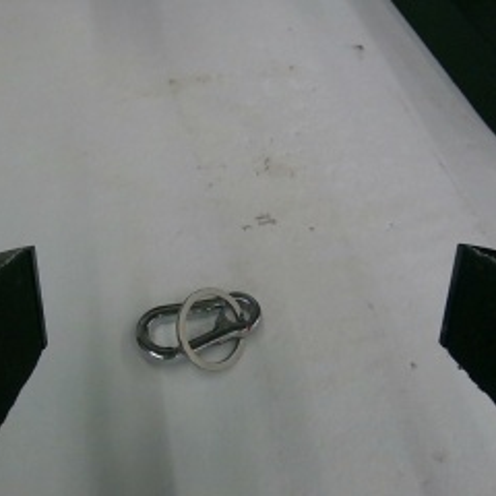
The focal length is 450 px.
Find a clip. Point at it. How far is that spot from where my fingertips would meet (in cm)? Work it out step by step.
Where the fingertips would meet: at (229, 273), depth: about 11.2 cm
Clip: at (207, 302), depth: about 17.5 cm
Ahead = object depth - fingertip depth = 17.5 - 11.2 = 6.3 cm
Right of the fingertips: about -0.4 cm
Down from the fingertips: about 1.5 cm
Distance = sqrt(ahead^2 + right^2 + down^2) = sqrt(6.3^2 + (-0.4)^2 + 1.5^2) = 6.5 cm
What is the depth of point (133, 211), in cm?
20.0
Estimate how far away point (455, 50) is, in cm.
25.4
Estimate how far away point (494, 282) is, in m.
0.08
